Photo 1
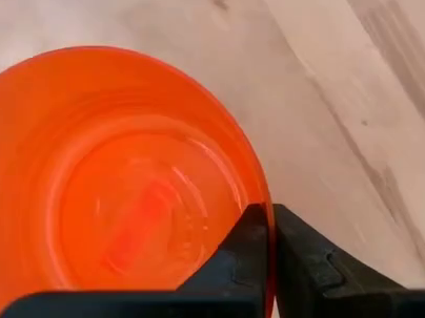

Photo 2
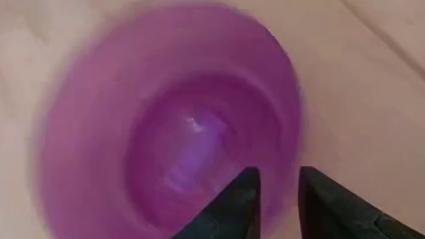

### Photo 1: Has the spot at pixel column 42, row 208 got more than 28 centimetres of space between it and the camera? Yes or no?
no

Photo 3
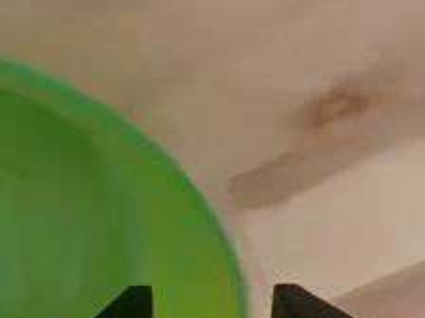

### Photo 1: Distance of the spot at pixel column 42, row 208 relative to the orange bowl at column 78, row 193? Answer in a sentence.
The straight-line distance between the orange bowl at column 78, row 193 and the spot at pixel column 42, row 208 is 1.6 centimetres.

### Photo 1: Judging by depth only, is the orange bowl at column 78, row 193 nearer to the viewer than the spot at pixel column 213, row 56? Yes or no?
yes

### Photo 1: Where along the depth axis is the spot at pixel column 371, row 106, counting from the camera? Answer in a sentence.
Judging by eye, the spot at pixel column 371, row 106 is 20.8 centimetres from the camera.

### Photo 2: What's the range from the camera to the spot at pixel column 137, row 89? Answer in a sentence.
Seen from the camera, the spot at pixel column 137, row 89 lies at a depth of 21.0 centimetres.

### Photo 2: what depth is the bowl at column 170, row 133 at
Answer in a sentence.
The bowl at column 170, row 133 is at a depth of 19.4 centimetres.

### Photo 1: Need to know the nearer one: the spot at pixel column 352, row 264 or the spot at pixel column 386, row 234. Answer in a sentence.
Of the spot at pixel column 386, row 234 and the spot at pixel column 352, row 264, the one nearer the lens is the spot at pixel column 352, row 264.

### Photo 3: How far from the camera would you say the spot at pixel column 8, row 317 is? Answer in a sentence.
The range from the camera to the spot at pixel column 8, row 317 is 13.9 centimetres.

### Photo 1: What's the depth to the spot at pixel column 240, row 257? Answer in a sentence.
In camera coordinates, the spot at pixel column 240, row 257 has a depth of 6.9 centimetres.

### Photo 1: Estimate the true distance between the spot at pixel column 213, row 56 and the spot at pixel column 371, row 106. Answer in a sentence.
The actual distance between the spot at pixel column 213, row 56 and the spot at pixel column 371, row 106 is close to 10.9 centimetres.

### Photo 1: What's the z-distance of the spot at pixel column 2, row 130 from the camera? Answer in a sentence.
Seen from the camera, the spot at pixel column 2, row 130 lies at a depth of 13.2 centimetres.

